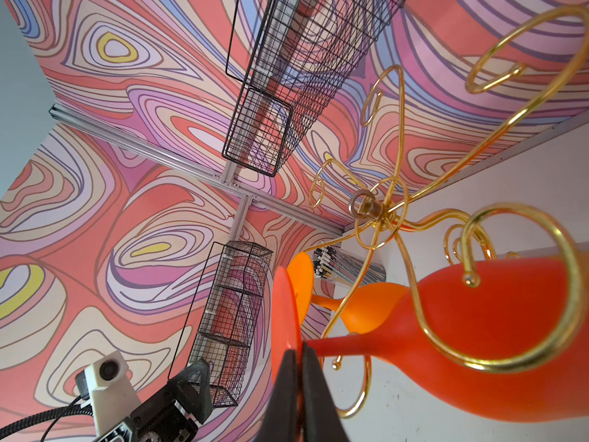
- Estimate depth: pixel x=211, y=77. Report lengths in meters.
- 0.513 m or so.
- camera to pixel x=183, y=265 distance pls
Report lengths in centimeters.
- Close to 73.2 cm.
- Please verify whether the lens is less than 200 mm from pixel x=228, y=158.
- no
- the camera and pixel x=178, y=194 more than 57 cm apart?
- yes
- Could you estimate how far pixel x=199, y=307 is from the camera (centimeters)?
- I'd say 72.0 cm.
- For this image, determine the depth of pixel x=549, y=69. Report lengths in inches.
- Somewhere near 13.7 in.
